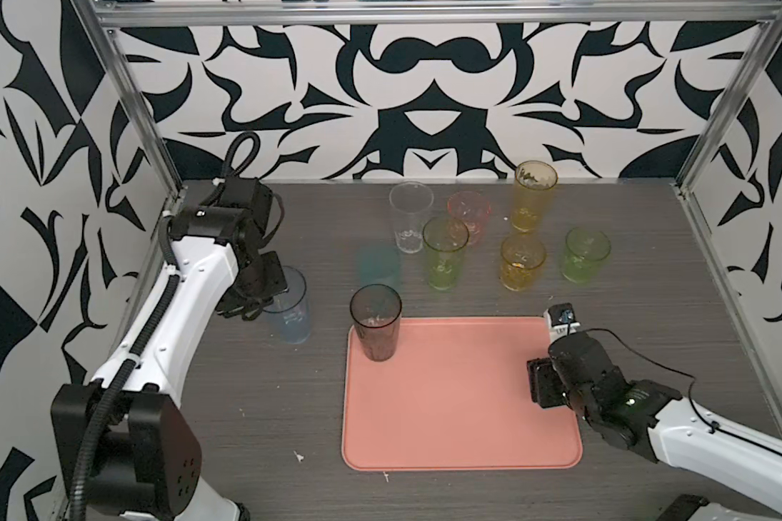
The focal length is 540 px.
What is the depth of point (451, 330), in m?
1.008
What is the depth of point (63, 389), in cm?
43.9
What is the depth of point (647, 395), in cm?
63.6
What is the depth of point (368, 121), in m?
1.165
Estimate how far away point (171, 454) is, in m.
0.452
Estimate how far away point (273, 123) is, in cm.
116.1
